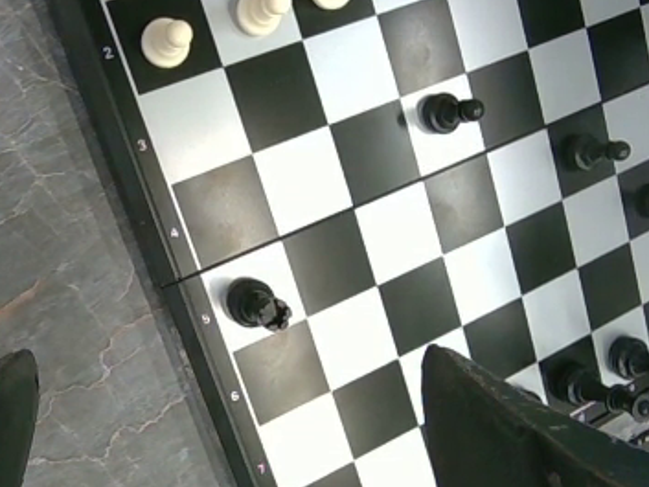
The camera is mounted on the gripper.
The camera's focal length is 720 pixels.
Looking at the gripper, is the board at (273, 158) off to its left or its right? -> It's right for the board at (273, 158).
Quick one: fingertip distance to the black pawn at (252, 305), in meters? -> It's 0.101 m.
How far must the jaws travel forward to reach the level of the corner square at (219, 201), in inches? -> I'd say 4.0 in.
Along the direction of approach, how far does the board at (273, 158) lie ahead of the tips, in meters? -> About 0.116 m.
